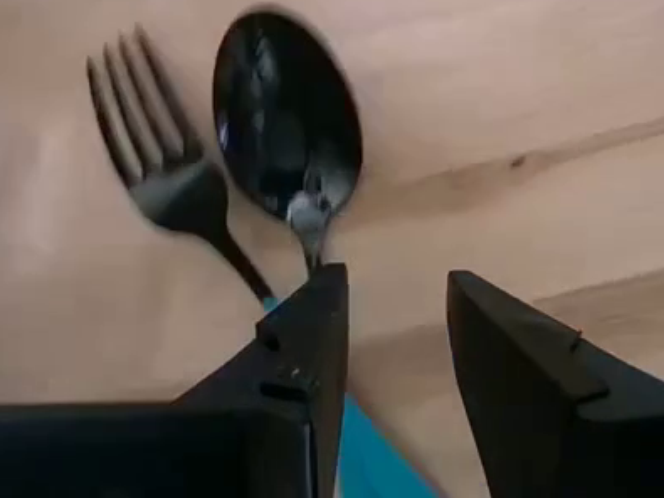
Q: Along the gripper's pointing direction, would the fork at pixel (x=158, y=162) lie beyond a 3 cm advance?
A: yes
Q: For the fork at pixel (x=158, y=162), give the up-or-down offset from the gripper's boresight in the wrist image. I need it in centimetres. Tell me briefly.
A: Shift 1.6 cm up to line up.
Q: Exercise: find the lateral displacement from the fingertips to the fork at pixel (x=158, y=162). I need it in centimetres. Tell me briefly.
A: Just about 6.1 cm to the left.
